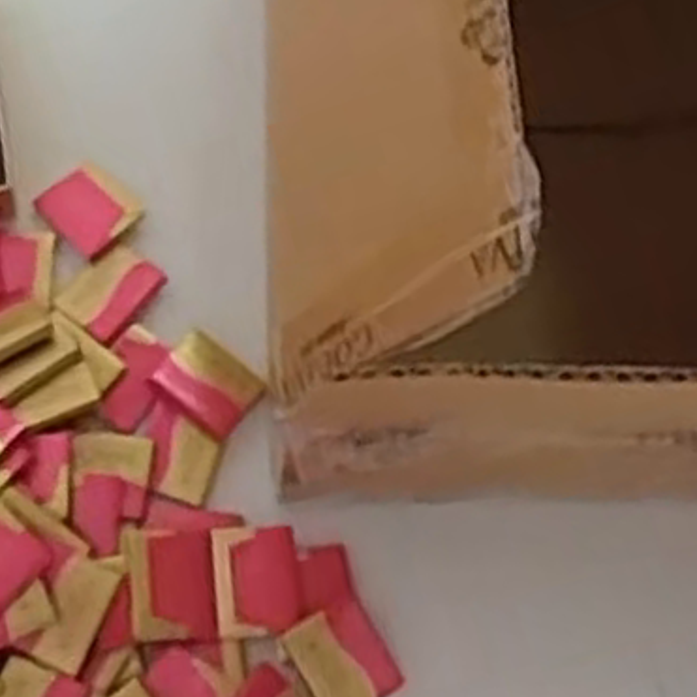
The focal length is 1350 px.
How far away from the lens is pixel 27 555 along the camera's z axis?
0.48 m

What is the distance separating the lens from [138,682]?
0.50 meters

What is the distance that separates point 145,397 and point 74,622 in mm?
95

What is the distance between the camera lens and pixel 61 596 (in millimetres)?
491

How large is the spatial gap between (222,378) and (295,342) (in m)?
0.12

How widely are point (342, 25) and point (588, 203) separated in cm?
16.4

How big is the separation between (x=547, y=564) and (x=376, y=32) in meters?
0.22

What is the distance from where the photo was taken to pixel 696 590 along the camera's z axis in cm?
55.3

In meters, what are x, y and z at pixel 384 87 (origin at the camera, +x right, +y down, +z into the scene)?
(0.013, -0.094, 0.483)

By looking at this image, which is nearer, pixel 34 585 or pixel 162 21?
pixel 34 585

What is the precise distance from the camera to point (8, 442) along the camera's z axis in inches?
19.73

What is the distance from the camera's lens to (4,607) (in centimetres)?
48.1

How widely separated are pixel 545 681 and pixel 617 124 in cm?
23.6

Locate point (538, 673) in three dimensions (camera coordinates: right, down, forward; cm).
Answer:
(7.1, 12.2, 53.9)

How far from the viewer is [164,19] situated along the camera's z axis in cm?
63.8

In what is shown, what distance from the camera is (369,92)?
0.49 m

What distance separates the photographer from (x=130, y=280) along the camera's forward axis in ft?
1.80

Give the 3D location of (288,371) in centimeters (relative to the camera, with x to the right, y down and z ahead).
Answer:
(-1.9, 0.7, 43.1)

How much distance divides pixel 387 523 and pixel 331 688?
67 millimetres
